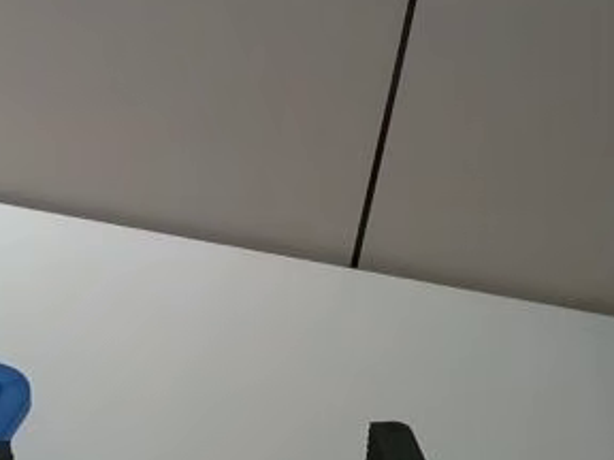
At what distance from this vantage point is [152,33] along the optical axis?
476 millimetres

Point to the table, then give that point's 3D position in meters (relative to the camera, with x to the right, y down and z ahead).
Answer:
(598, 397), at (0.145, 0.085, 0.451)

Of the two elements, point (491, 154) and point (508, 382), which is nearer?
point (508, 382)

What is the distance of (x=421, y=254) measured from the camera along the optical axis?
0.53 meters

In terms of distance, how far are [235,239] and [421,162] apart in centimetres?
12.3

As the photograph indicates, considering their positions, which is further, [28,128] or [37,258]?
[28,128]

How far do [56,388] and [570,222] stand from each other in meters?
0.30

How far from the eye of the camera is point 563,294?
0.53 meters

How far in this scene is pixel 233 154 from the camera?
50.7cm

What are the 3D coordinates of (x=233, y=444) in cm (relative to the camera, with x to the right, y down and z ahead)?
(-3.3, 9.6, 37.5)

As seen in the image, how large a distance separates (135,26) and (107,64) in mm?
29

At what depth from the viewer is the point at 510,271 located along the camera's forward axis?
1.731 ft

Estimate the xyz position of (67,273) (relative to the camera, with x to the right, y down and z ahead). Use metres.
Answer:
(-0.137, 0.025, 0.467)

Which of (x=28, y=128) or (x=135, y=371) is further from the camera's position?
(x=28, y=128)

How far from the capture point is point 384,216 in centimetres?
51.6

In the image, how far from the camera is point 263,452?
1.228 feet

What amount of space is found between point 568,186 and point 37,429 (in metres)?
0.32

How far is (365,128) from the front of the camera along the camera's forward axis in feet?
1.61
